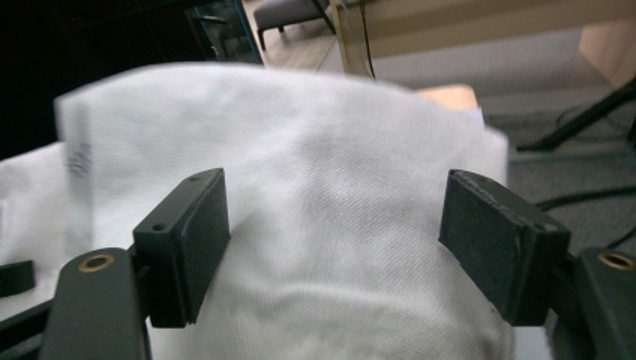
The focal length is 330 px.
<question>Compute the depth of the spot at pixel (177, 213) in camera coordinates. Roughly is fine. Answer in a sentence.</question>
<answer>In this image, the depth of the spot at pixel (177, 213) is roughly 8 cm.</answer>
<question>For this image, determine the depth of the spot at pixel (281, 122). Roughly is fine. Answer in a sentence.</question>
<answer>The photo places the spot at pixel (281, 122) at a depth of 18 cm.</answer>
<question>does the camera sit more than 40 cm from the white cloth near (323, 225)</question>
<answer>no</answer>
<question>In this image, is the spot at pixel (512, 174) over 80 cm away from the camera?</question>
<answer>yes</answer>
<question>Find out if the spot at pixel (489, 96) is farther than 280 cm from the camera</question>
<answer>no</answer>
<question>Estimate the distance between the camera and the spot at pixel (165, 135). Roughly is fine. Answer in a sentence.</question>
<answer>In this image, the depth of the spot at pixel (165, 135) is roughly 19 cm.</answer>
